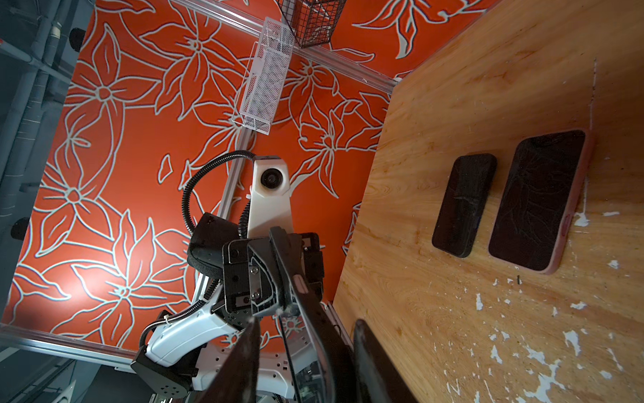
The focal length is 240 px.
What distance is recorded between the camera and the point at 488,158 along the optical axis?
365 millimetres

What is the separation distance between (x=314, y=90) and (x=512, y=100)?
0.57m

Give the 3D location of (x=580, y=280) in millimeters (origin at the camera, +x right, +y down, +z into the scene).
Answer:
(243, 70, 245)

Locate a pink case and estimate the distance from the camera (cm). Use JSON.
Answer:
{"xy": [539, 200], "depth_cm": 28.8}

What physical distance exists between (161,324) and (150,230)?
39.4 cm

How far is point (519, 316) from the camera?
0.931 ft

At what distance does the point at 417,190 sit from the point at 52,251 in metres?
1.01

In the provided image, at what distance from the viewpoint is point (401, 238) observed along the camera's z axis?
0.53 meters

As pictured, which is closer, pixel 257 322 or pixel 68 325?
pixel 257 322

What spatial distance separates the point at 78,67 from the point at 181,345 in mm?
801

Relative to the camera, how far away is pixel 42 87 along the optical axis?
5.560ft

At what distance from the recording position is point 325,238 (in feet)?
2.73

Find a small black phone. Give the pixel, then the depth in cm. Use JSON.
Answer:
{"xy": [464, 205], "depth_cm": 38.6}

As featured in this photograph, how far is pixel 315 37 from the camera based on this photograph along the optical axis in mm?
710

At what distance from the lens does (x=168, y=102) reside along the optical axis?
700mm

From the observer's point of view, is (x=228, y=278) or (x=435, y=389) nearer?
(x=228, y=278)

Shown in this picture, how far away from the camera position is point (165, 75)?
0.69 metres

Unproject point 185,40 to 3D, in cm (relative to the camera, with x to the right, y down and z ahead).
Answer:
(-42.4, -46.7, 70.3)

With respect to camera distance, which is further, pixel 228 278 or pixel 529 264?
pixel 529 264
